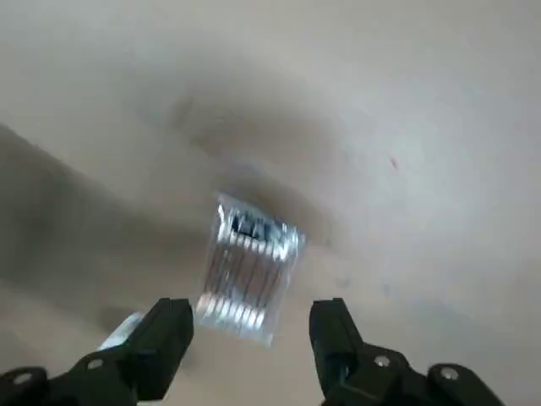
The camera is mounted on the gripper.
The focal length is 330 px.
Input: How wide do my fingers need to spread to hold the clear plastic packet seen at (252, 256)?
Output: My estimate is 7.5cm.
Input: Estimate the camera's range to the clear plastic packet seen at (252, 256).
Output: Around 28.6cm.
